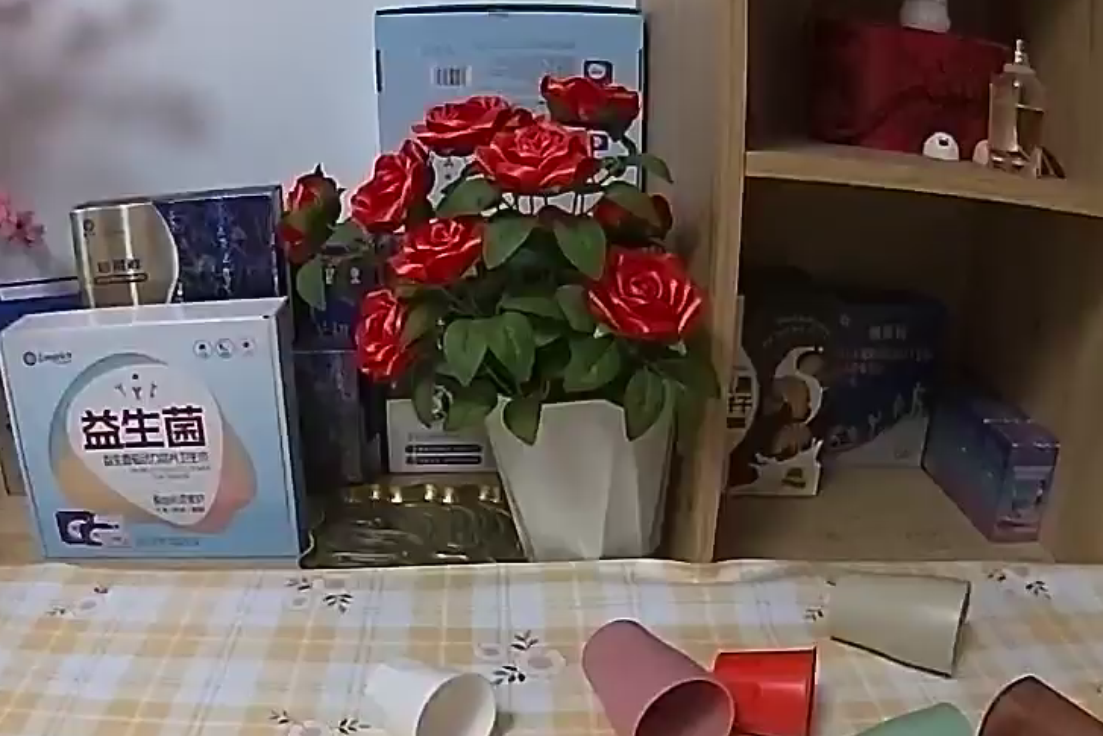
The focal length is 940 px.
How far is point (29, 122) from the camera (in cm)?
97.2
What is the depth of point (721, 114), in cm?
60.7
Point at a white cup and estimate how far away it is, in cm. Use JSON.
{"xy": [443, 718], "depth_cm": 57.2}
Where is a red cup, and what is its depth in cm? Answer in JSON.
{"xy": [771, 691], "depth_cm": 55.4}
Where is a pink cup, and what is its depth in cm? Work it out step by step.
Position in the image: (671, 710)
Endpoints: (613, 726), (697, 664)
Apparent size = √((697 - 613)² + (726 - 664)²) = 104 px
Physical size ≈ 6.2 cm
Depth = focal length · physical size / apparent size = 940 · 6.2 / 104 = 56.0 cm
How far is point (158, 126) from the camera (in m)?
0.974
